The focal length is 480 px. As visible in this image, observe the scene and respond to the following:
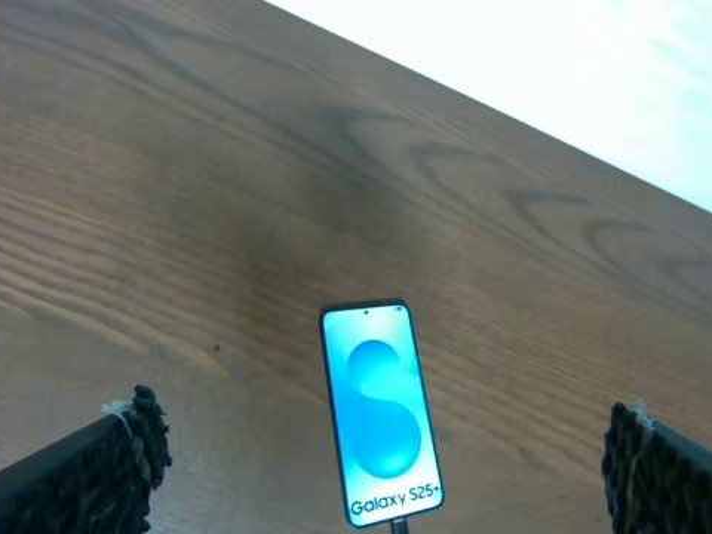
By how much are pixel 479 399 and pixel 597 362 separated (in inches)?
5.30

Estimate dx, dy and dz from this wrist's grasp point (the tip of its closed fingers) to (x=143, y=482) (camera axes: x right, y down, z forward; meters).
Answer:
(-0.048, 0.009, 0.002)

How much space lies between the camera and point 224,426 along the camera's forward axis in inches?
13.41

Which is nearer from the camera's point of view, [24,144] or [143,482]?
[143,482]

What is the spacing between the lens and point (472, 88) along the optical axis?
0.503m

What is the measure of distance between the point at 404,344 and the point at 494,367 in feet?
0.292

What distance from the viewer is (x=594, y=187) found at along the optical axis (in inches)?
20.54

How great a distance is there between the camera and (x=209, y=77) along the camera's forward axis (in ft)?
1.423

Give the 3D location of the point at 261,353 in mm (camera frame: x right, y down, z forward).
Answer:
(-69, 65, 364)

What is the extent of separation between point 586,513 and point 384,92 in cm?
42.7

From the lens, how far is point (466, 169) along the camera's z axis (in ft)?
1.570

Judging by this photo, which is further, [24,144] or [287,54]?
[287,54]

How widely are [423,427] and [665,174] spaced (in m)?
0.421

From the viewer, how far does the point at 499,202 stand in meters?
0.476

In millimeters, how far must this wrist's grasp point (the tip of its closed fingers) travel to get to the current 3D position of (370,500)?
279

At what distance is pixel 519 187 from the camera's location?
490 mm

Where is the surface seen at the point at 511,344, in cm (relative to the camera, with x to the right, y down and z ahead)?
(13.9, 7.0, 42.4)

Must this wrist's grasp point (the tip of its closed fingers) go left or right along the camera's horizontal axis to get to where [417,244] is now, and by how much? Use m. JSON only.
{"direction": "right", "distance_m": 0.050}

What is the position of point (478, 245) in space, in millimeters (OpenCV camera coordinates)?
(116, -20, 451)

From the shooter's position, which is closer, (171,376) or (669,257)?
(171,376)

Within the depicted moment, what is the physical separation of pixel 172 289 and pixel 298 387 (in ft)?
0.385

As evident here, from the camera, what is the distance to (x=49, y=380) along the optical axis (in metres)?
0.323

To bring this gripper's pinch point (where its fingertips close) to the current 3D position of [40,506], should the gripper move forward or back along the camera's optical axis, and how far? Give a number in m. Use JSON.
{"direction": "back", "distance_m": 0.025}

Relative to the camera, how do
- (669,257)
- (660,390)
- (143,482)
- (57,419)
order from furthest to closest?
(669,257)
(660,390)
(57,419)
(143,482)

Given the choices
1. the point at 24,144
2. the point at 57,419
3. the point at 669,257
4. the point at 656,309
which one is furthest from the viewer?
the point at 669,257

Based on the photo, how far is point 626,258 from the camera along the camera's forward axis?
0.499 m

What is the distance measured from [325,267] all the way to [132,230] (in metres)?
0.147
